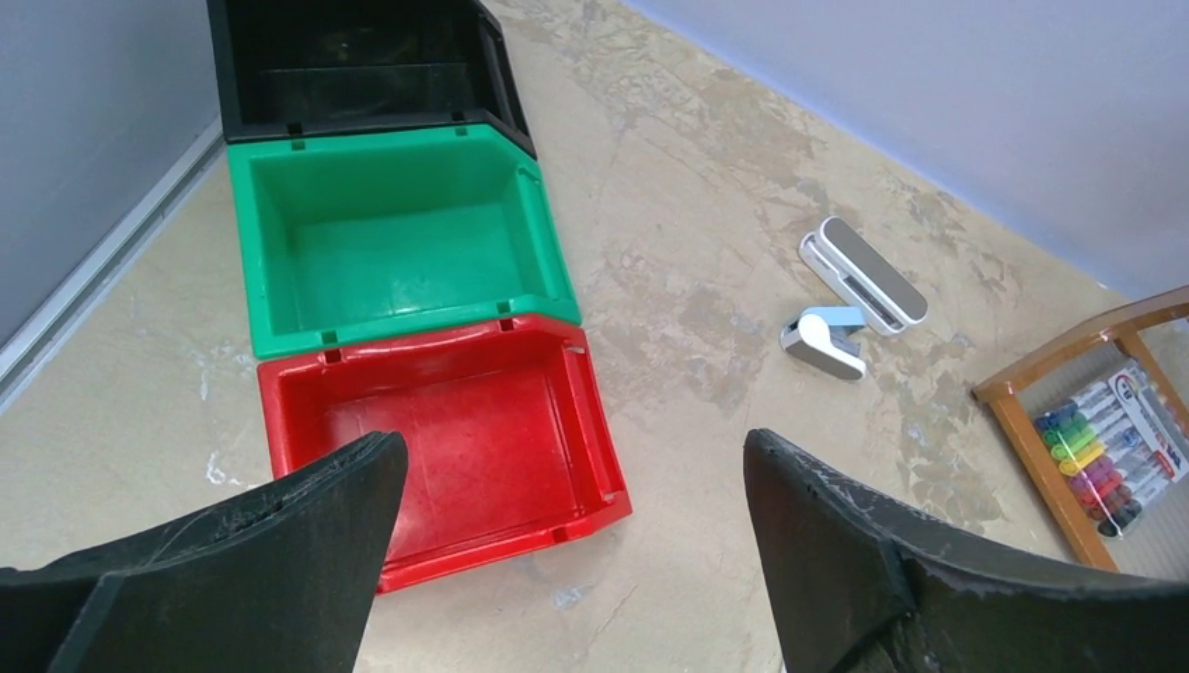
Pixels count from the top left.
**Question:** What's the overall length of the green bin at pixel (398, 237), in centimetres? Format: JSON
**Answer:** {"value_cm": 18.0}

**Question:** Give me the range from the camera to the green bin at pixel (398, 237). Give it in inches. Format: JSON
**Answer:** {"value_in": 16.0}

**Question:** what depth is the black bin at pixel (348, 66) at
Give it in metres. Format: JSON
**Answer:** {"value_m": 0.432}

